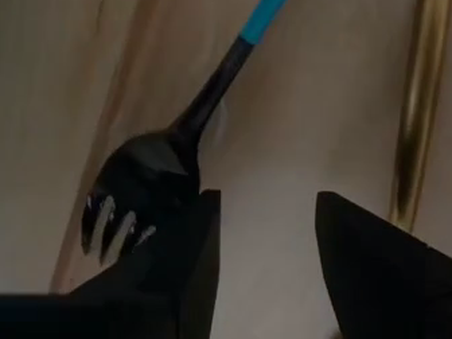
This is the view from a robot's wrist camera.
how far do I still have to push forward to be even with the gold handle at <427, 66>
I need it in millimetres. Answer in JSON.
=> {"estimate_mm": 7}
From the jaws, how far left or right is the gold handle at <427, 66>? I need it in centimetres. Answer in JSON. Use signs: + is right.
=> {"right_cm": 4}
